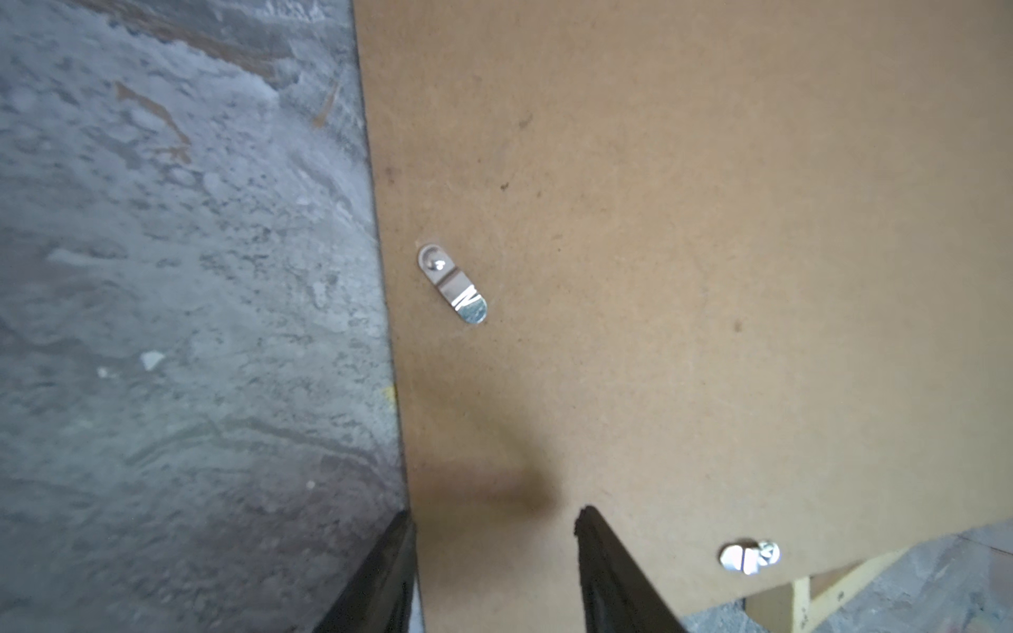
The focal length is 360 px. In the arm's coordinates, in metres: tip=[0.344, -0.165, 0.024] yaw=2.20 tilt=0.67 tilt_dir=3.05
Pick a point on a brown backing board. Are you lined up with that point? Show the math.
Brown backing board: at (712, 190)
Going straight down, the gripper lands at: (480, 518)
Error right in the picture ≈ 0.066 m
Error up in the picture ≈ 0.091 m
Picture right, in the arm's axes = (cos(yaw), sin(yaw)) = (cos(2.20), sin(2.20)) = (-0.589, 0.808)
Picture up, in the arm's axes = (-sin(yaw), cos(yaw)) = (-0.808, -0.589)
Move = error right × picture right + error up × picture up = 0.066 × (-0.589, 0.808) + 0.091 × (-0.808, -0.589) = (-0.112, 0.000) m
Target = tip + move = (0.344, -0.165) + (-0.112, 0.000) = (0.232, -0.165) m
Distance to move = √((-0.112)² + 0.000²) = 0.112 m
Lined up (within 0.02 m)? 0.112 ≥ 0.02, so no
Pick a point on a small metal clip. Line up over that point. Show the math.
Small metal clip: at (451, 282)
Going straight down, the gripper lands at: (480, 518)
Error right in the picture ≈ -0.010 m
Error up in the picture ≈ 0.063 m
Picture right, in the arm's axes = (cos(yaw), sin(yaw)) = (cos(2.20), sin(2.20)) = (-0.589, 0.808)
Picture up, in the arm's axes = (-sin(yaw), cos(yaw)) = (-0.808, -0.589)
Move = error right × picture right + error up × picture up = -0.010 × (-0.589, 0.808) + 0.063 × (-0.808, -0.589) = (-0.045, -0.045) m
Target = tip + move = (0.344, -0.165) + (-0.045, -0.045) = (0.299, -0.210) m
Distance to move = √((-0.045)² + (-0.045)²) = 0.064 m
Lined up already (within 0.02 m)? 0.064 ≥ 0.02, so no
